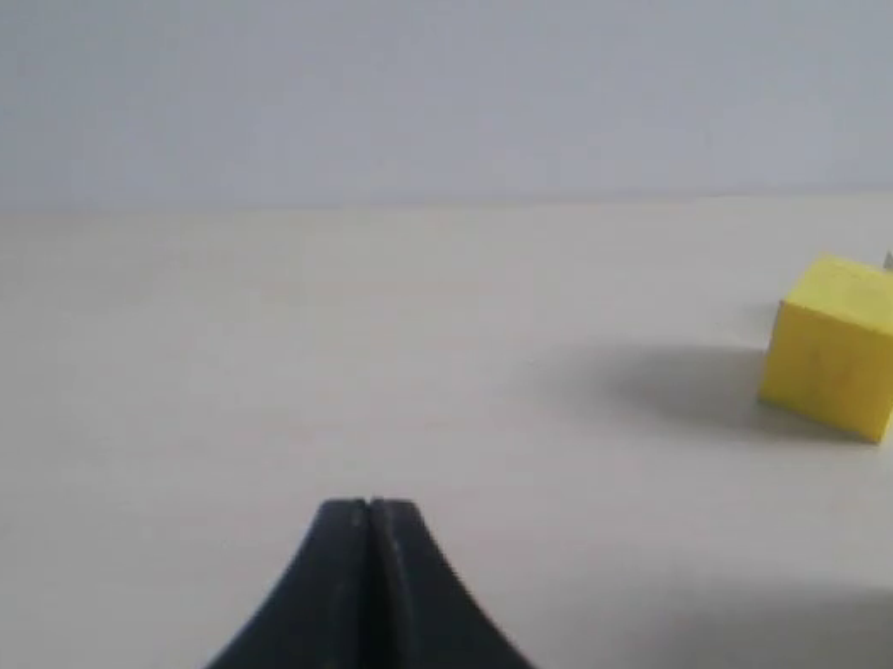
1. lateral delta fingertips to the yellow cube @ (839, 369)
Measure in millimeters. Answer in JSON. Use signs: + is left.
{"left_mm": -226}
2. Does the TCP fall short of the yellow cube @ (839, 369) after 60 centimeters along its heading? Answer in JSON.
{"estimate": false}
